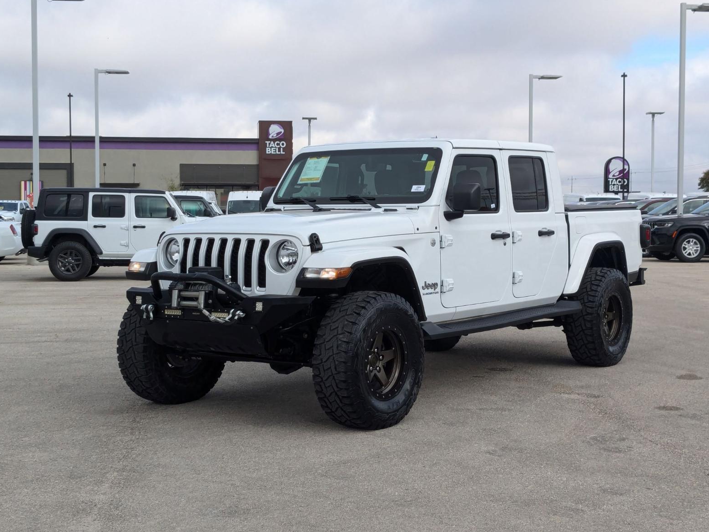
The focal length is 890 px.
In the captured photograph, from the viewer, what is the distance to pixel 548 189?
8.07 meters

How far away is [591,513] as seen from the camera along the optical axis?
4293mm

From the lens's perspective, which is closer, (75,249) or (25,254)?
(75,249)

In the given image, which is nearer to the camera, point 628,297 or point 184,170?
point 628,297

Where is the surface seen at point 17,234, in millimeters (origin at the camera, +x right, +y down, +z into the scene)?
(-8754, -828, 23128)

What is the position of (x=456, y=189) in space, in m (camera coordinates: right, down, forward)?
(0.76, -0.57, 6.60)

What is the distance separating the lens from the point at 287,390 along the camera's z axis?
24.1ft

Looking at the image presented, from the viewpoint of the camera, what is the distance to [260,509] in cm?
434

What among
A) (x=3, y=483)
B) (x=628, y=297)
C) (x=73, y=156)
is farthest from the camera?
(x=73, y=156)

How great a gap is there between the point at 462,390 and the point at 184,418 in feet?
7.53

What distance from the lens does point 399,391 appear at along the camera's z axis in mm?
6061

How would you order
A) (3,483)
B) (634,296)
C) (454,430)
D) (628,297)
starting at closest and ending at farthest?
1. (3,483)
2. (454,430)
3. (628,297)
4. (634,296)

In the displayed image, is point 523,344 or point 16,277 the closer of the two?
point 523,344

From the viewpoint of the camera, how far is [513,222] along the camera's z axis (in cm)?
745

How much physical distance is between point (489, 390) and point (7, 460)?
3.77 metres

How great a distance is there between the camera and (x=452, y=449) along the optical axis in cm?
543

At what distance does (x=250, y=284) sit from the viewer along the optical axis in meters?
5.89

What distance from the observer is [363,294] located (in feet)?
19.4

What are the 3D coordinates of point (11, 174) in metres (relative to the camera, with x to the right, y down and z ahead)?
(-25.56, -6.78, 66.26)

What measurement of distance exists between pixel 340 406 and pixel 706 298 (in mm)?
10356

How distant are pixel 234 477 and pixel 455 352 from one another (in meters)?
4.71

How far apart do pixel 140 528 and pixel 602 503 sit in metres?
2.25

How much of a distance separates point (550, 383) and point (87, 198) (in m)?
13.2
